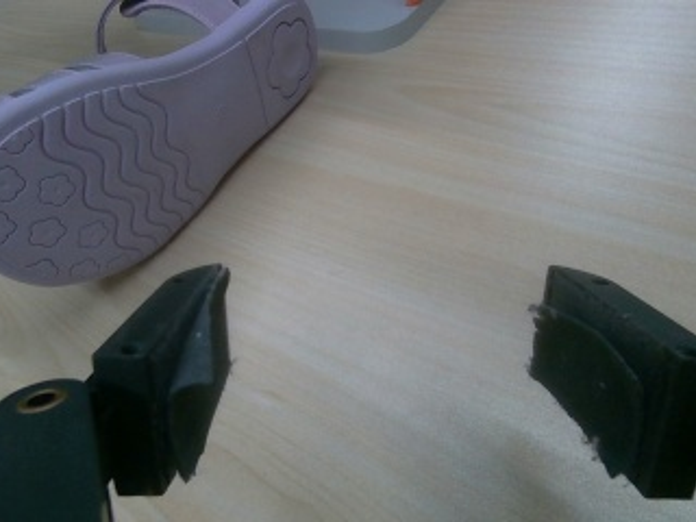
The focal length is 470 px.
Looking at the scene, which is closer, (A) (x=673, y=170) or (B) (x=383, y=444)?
(B) (x=383, y=444)

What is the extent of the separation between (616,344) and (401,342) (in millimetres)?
78

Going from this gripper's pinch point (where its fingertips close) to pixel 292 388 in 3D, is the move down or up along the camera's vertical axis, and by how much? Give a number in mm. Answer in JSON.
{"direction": "down", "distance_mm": 32}

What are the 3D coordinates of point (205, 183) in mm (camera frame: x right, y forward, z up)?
(-60, 198, 33)

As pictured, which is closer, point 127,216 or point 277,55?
point 127,216

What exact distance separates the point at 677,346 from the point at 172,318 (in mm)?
72

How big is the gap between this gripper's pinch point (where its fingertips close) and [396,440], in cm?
4.6

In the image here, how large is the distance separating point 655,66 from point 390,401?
0.606 ft

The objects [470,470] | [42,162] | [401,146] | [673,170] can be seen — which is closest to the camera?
[470,470]

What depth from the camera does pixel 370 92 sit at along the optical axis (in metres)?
0.236

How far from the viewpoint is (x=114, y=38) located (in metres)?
0.364

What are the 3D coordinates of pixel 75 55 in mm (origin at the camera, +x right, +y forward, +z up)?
(-212, 360, 160)

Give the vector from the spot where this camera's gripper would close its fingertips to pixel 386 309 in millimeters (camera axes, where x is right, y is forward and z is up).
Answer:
(6, 43, -9)

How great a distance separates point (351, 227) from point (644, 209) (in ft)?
0.330

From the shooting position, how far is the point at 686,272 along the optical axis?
0.142 m

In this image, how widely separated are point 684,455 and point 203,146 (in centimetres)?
17.9

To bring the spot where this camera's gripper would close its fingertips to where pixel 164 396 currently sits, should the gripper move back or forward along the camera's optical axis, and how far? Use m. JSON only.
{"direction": "back", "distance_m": 0.048}

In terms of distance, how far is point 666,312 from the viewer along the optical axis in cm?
13.5

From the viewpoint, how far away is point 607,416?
0.076 m

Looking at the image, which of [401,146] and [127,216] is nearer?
[127,216]

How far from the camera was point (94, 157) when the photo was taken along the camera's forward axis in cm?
15.5

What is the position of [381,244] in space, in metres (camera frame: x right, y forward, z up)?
(0.012, 0.173, 0.006)

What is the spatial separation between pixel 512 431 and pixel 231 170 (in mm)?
162

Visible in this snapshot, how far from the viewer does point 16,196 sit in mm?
141

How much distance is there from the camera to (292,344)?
15.4 cm

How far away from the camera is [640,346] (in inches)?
2.73

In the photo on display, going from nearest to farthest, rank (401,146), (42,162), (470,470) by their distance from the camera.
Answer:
(470,470)
(42,162)
(401,146)
